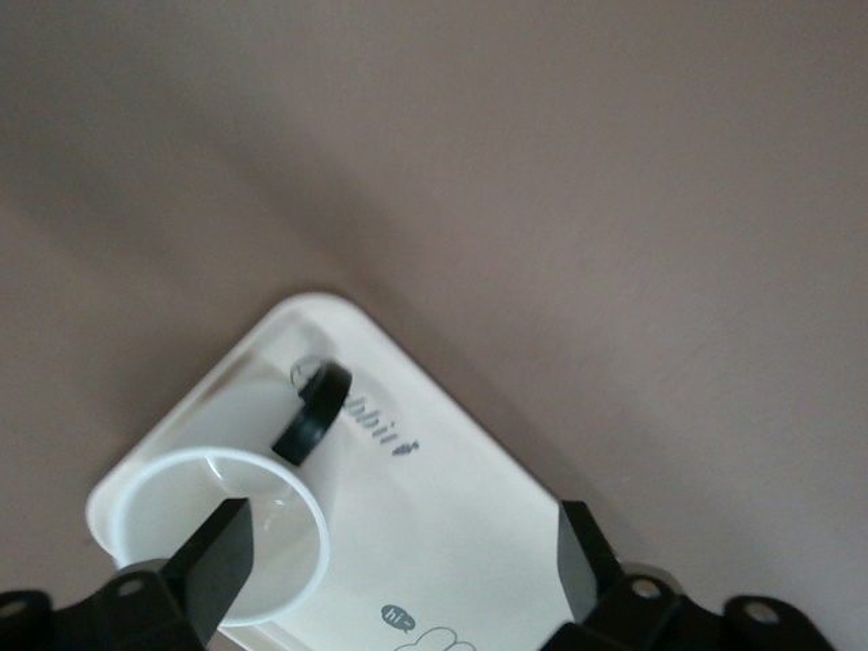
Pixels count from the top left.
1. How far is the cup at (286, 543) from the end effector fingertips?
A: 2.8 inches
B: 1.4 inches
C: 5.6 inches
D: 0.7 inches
C
